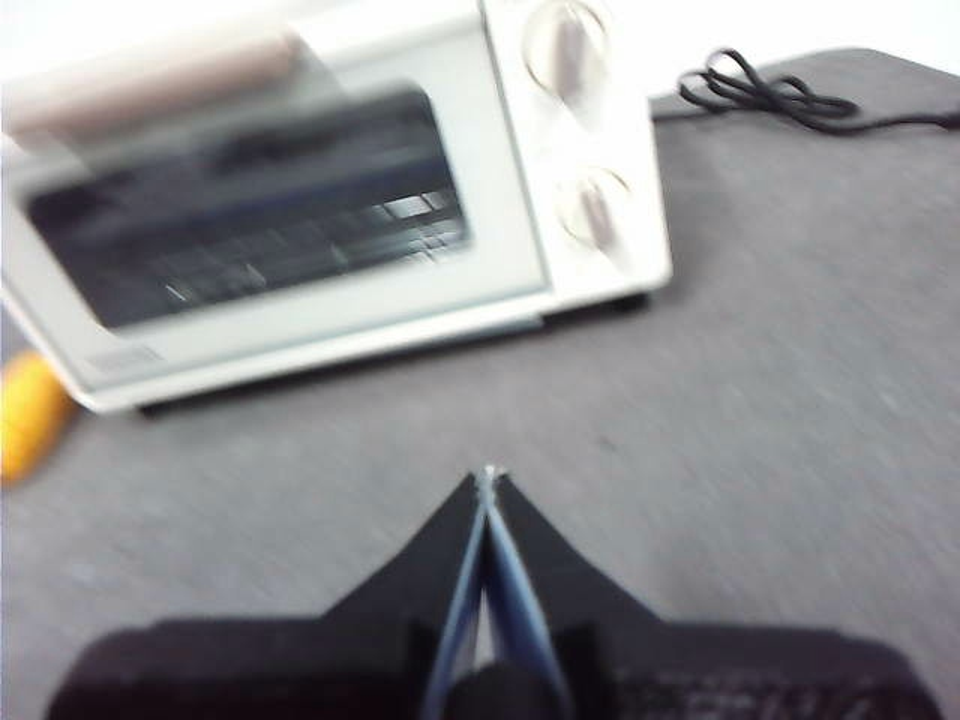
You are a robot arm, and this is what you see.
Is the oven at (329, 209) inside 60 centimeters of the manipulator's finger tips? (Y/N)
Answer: Y
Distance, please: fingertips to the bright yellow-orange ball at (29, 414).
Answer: about 0.41 meters
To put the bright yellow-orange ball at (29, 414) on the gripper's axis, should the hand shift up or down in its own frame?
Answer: down
